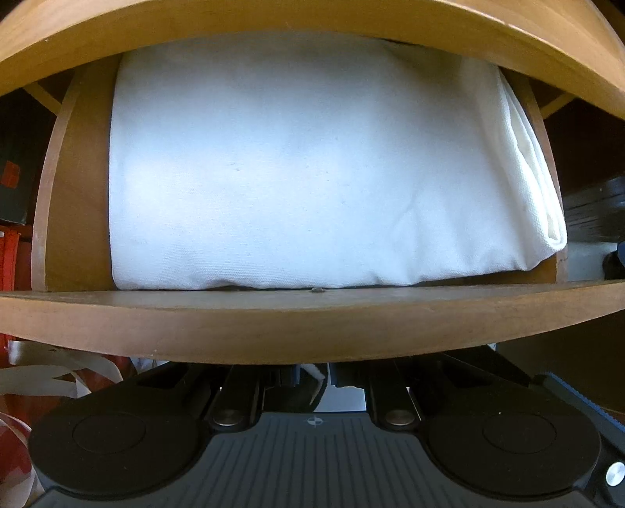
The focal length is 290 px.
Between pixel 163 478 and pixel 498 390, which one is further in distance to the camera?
pixel 498 390

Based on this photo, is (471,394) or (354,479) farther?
(471,394)

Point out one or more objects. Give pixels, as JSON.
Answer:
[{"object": "wooden drawer", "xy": [305, 324]}, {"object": "folded white cloth", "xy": [305, 172]}]

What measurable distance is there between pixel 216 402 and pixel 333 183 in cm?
7.6

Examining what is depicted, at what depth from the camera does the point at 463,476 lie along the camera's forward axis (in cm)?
4.0

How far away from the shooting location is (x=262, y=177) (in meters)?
0.092

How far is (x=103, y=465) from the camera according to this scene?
0.036 m

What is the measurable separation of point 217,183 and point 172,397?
68mm

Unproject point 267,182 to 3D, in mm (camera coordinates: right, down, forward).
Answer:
(-15, -27, 92)

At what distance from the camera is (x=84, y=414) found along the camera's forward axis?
49mm

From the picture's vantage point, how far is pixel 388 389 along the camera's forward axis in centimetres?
7.3

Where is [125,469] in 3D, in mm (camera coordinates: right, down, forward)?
(-38, 41, 38)

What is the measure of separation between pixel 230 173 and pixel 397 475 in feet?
0.316

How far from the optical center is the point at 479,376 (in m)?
0.072

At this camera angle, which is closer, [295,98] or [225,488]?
[225,488]

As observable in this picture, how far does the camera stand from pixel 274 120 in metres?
0.091

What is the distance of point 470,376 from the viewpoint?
7.3cm

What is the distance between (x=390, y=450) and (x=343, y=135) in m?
0.095
